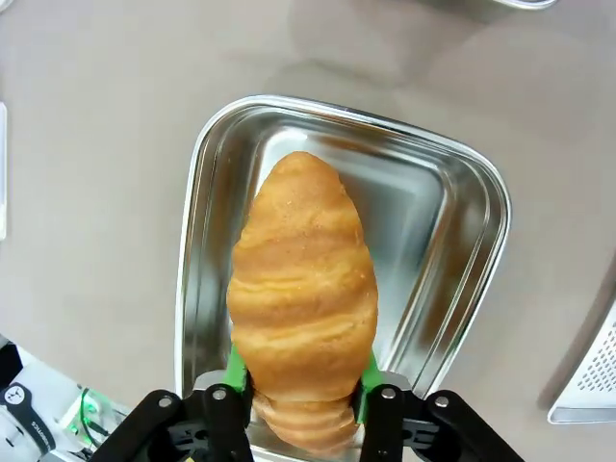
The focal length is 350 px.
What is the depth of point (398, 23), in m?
0.146
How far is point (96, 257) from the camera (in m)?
0.220
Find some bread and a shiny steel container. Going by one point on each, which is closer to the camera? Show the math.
Bread: at (302, 293), depth ≈ 10.3 cm
Shiny steel container: at (430, 199), depth ≈ 17.0 cm
Comparison: 10.3 < 17.0
Answer: bread
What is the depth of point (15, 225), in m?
0.227
